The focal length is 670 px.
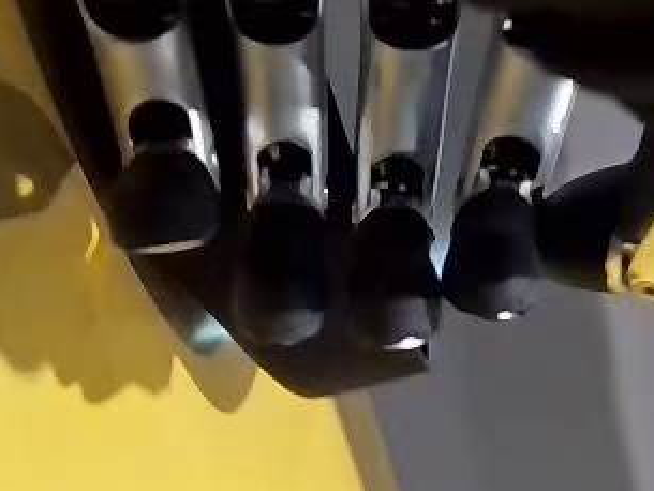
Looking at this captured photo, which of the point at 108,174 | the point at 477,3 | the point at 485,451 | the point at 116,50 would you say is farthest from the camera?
the point at 485,451

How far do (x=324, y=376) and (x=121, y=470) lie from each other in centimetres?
6.0

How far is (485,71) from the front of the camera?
10.5 centimetres

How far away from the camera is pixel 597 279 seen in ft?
0.341

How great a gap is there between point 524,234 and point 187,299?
0.279ft

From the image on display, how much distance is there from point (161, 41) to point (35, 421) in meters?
0.054

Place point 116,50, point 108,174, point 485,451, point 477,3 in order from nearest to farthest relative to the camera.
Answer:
point 477,3 → point 116,50 → point 108,174 → point 485,451

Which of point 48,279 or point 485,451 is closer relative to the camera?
point 48,279

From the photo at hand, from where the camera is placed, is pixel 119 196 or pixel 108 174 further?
pixel 108 174

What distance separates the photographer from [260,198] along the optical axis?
0.117 metres

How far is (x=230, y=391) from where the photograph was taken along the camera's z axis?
174 millimetres

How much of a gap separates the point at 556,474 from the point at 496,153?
745 millimetres

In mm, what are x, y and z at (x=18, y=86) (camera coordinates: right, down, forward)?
(-48, -24, 113)

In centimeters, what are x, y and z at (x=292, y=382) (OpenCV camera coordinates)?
(-0.8, 3.4, 16.1)

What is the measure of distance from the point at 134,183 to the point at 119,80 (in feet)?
0.046

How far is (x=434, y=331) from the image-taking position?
10.6 cm

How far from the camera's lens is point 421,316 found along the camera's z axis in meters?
0.103

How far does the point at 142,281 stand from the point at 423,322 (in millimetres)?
63

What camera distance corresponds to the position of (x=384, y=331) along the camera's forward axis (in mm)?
103

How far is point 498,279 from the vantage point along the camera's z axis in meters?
0.105

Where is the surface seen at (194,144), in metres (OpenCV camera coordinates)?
(-0.021, -0.015, 0.111)

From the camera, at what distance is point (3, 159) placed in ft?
0.333
